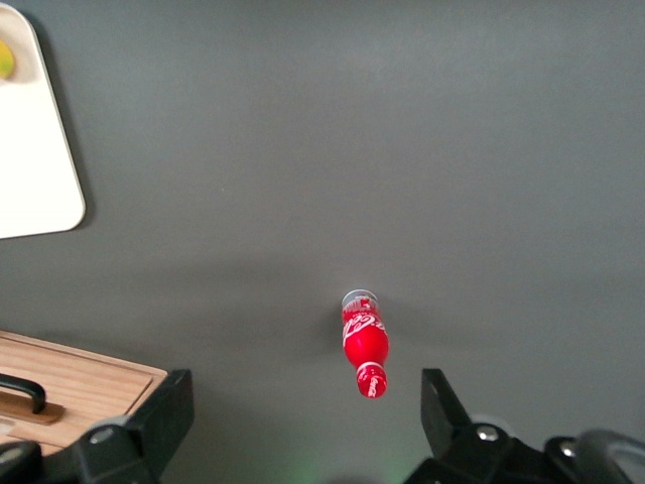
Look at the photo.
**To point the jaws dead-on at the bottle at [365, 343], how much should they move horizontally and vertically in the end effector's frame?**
right: 0.049m; down: 0.086m

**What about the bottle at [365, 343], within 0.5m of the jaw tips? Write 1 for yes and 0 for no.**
1

